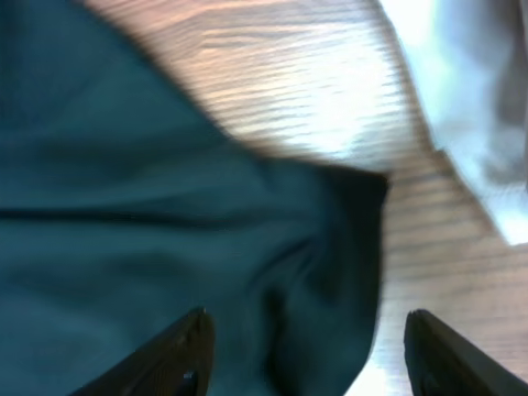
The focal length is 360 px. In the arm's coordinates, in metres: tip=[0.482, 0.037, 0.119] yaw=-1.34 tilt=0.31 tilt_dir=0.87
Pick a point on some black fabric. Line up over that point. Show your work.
Black fabric: pixel (133, 224)
Spot straight below the gripper: (346, 224)
Gap right in the image: about -0.138 m
Gap up in the image: about -0.009 m
Image right, in the arm's axes = (cos(yaw), sin(yaw)) = (cos(-1.34), sin(-1.34)) = (0.229, -0.973)
Image up, in the arm's axes = (-sin(yaw), cos(yaw)) = (0.973, 0.229)
Move = gap right * image right + gap up * image up = -0.138 * (0.229, -0.973) + (-0.009) * (0.973, 0.229) = (-0.040, 0.132) m
New position = tip + move = (0.482, 0.037) + (-0.040, 0.132) = (0.442, 0.169) m
Length of the move = sqrt((-0.040)^2 + 0.132^2) = 0.138 m
Lined up already (within 0.02 m)? 0.138 >= 0.02, so no
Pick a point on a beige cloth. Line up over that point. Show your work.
Beige cloth: pixel (471, 40)
Spot straight below the gripper: (346, 224)
Gap right in the image: about 0.047 m
Gap up in the image: about 0.085 m
Image right, in the arm's axes = (cos(yaw), sin(yaw)) = (cos(-1.34), sin(-1.34)) = (0.229, -0.973)
Image up, in the arm's axes = (-sin(yaw), cos(yaw)) = (0.973, 0.229)
Move = gap right * image right + gap up * image up = 0.047 * (0.229, -0.973) + 0.085 * (0.973, 0.229) = (0.093, -0.026) m
New position = tip + move = (0.482, 0.037) + (0.093, -0.026) = (0.575, 0.011) m
Length of the move = sqrt(0.093^2 + (-0.026)^2) = 0.097 m
Lined up already (within 0.02 m)? 0.097 >= 0.02, so no
